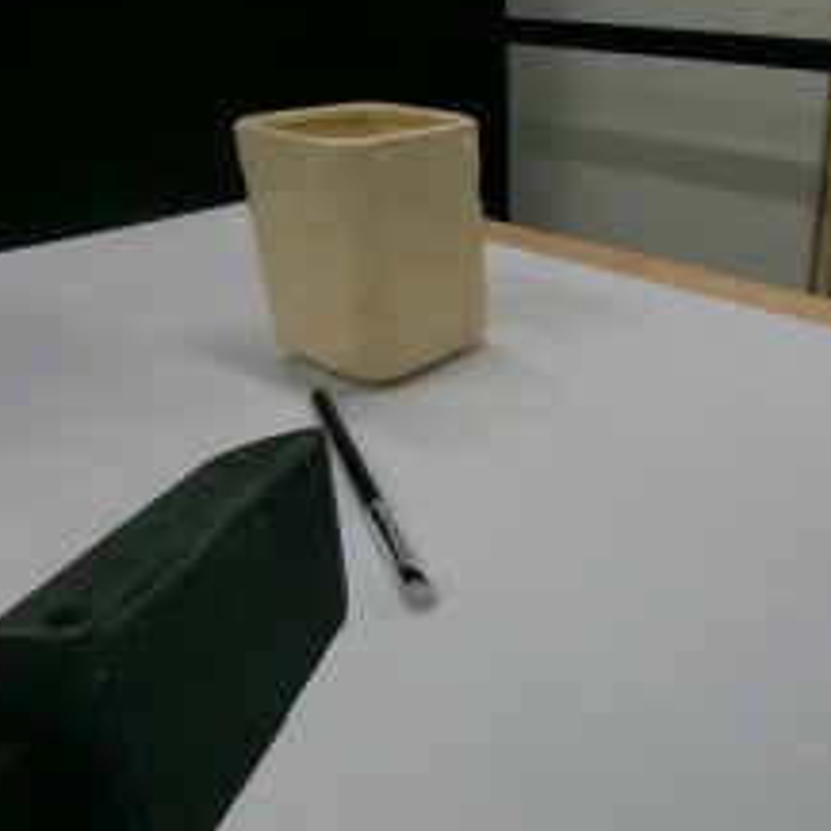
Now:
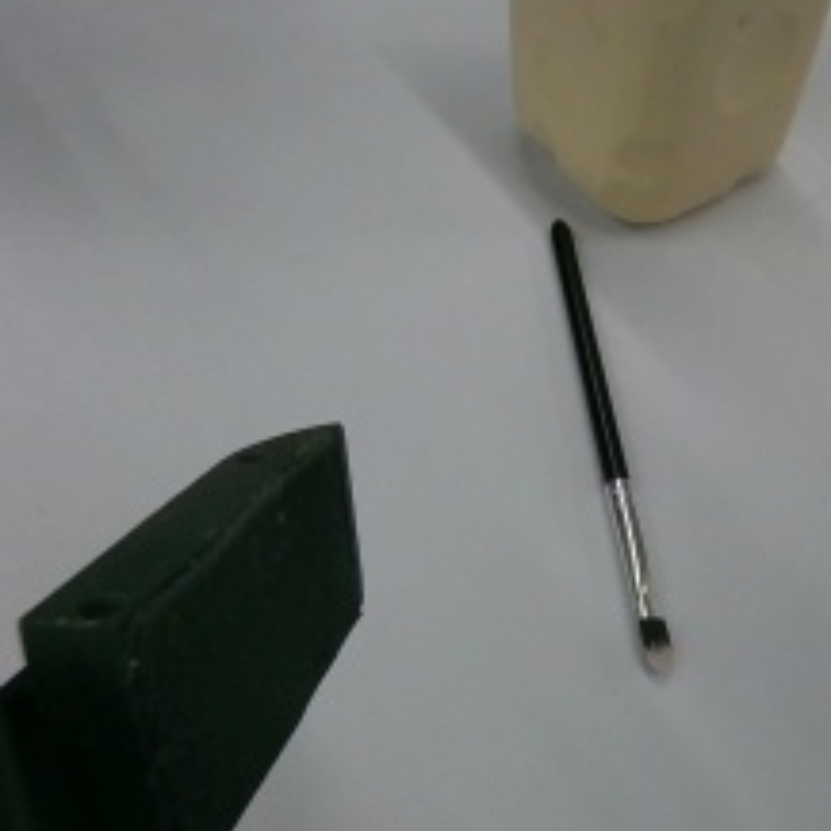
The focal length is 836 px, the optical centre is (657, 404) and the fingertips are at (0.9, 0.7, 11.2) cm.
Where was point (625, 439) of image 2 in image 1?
[380, 484]
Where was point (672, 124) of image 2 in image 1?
[381, 283]
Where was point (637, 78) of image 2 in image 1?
[347, 249]
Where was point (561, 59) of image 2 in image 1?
[297, 269]
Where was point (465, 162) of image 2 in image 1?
[235, 379]
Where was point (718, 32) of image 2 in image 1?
[395, 211]
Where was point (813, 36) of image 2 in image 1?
[477, 232]
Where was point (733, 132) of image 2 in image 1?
[437, 298]
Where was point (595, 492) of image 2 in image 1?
[355, 514]
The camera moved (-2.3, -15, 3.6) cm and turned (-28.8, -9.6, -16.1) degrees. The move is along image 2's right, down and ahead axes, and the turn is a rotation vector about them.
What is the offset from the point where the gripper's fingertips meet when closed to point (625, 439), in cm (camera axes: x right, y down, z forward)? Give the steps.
Same point in image 1: (380, 484)
Lens distortion: small
Corrected for the turn = (380, 484) rotated by (28.8, 9.6, 16.1) degrees = (560, -15)
Parallax in y = -15 - 439 = -454 px
Pixels from centre = -15 - 404 = -419 px
Depth = (focal length * move down - pixels from centre * move ahead) / parallax = (836 * (-15) - (-419) * 3.6) / (-454) = (-12540 - (-1508.4)) / (-454) = -11031.6 / (-454) = 24.3 cm
Right of the camera = (x - centre x) * depth / focal length = (625 - 657) * 24.3 / 836 = -0.9 cm
Down from the camera = (y - centre y) * depth / focal length = (439 - 404) * 24.3 / 836 = 1.0 cm
Offset = (right, down, depth) - fingertips = (-0.9, 1.0, 24.3) - (0.9, 0.7, 11.2) = (-1.8, 0.3, 13.1) cm
Between the fingers? no
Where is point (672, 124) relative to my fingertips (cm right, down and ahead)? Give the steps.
Same point in image 1: (381, 283)
Lens distortion: small
Corrected for the turn = (381, 283) rotated by (28.8, 9.6, 16.1) degrees = (602, -280)
Parallax in y = -280 - 124 = -404 px
Pixels from centre = -280 - 404 = -684 px
Depth = (focal length * move down - pixels from centre * move ahead) / parallax = (836 * (-15) - (-684) * 3.6) / (-404) = (-12540 - (-2462.4)) / (-404) = -10077.6 / (-404) = 24.9 cm
Right of the camera = (x - centre x) * depth / focal length = (672 - 657) * 24.9 / 836 = 0.4 cm
Down from the camera = (y - centre y) * depth / focal length = (124 - 404) * 24.9 / 836 = -8.3 cm
Offset = (right, down, depth) - fingertips = (0.4, -8.3, 24.9) - (0.9, 0.7, 11.2) = (-0.5, -9.0, 13.7) cm
Between the fingers? no
